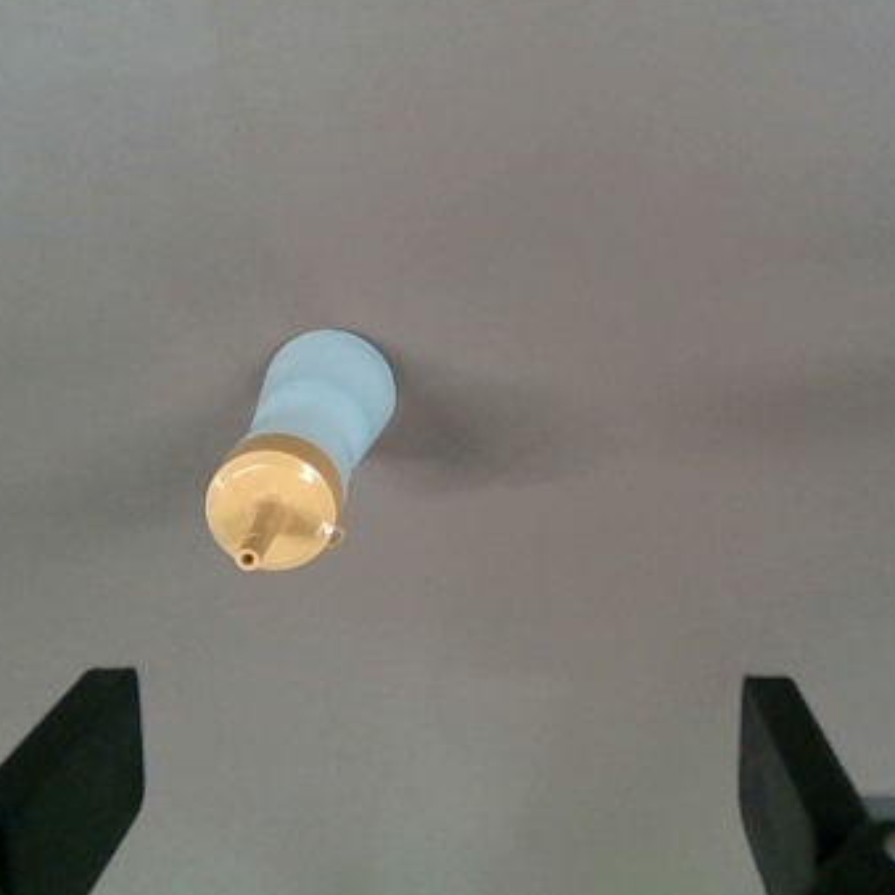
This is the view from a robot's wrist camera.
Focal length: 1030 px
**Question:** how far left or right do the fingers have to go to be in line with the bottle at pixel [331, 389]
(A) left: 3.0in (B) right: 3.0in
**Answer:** A

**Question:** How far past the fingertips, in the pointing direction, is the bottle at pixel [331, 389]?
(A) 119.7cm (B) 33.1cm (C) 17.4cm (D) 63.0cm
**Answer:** B

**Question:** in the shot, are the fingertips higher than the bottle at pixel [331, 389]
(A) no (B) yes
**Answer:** A

